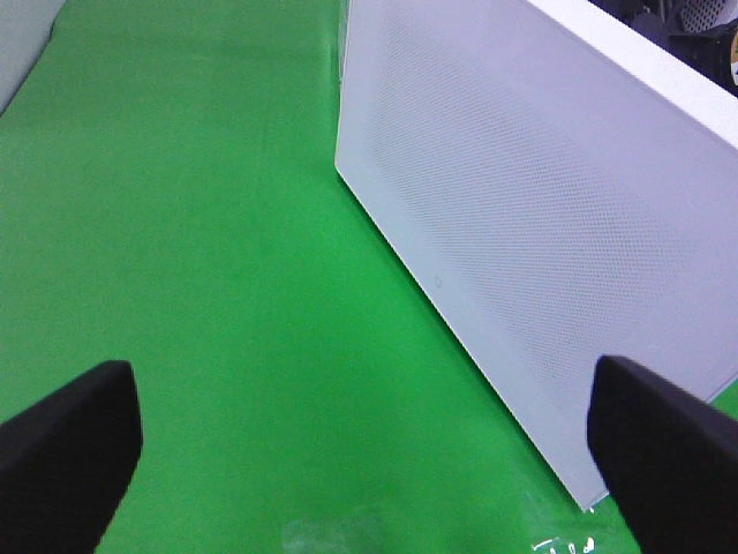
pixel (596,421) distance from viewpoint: 11.9 centimeters
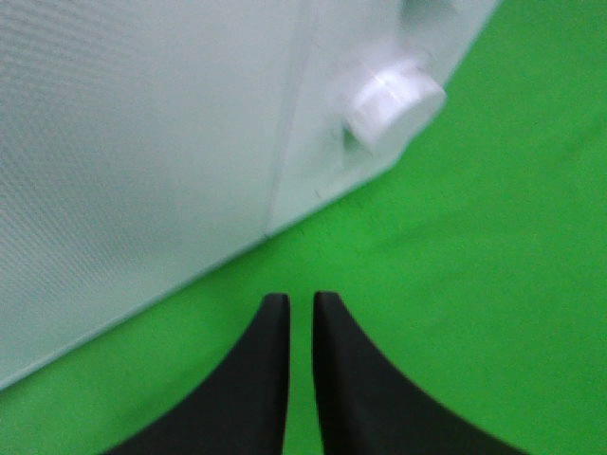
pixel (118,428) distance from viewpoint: 23.7 centimeters
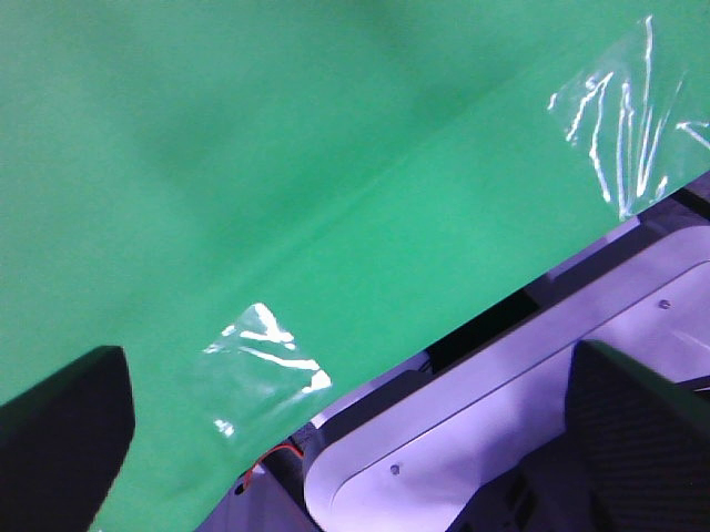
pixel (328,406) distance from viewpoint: 28.8 centimeters
